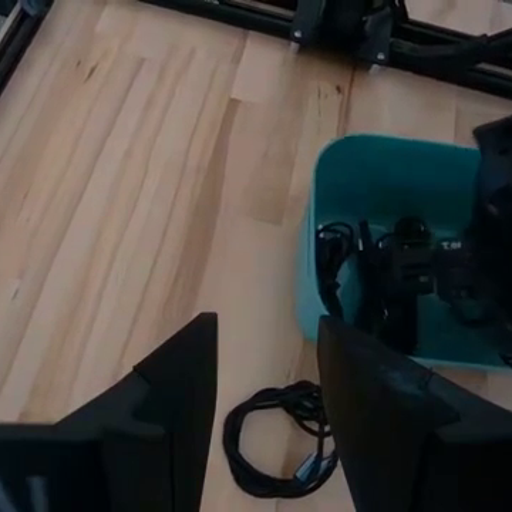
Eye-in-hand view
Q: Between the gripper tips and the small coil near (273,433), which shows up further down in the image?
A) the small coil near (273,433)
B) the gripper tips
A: A
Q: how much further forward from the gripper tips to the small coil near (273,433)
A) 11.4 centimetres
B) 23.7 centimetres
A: B
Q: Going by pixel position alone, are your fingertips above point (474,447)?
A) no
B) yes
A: B
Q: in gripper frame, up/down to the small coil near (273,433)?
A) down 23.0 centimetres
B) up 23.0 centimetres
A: A
